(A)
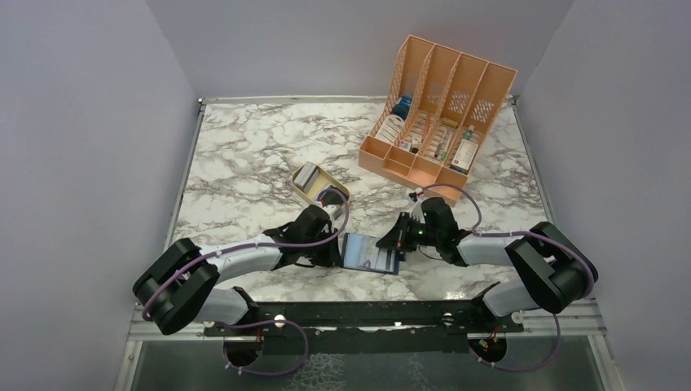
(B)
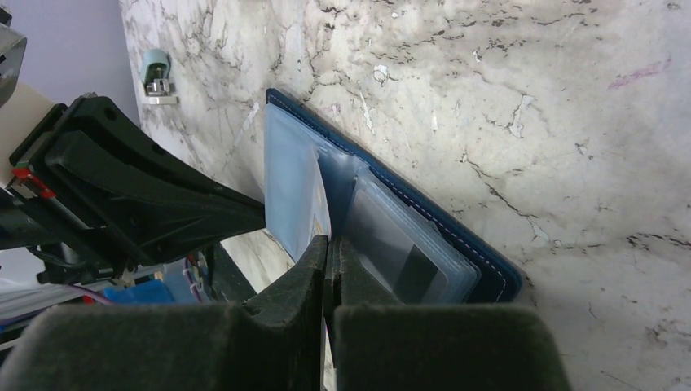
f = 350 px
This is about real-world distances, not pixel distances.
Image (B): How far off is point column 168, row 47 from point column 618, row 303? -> 16.6in
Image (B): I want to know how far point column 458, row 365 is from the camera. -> 1.2in
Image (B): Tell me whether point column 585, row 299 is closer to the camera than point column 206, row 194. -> yes
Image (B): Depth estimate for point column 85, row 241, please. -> 7.9in
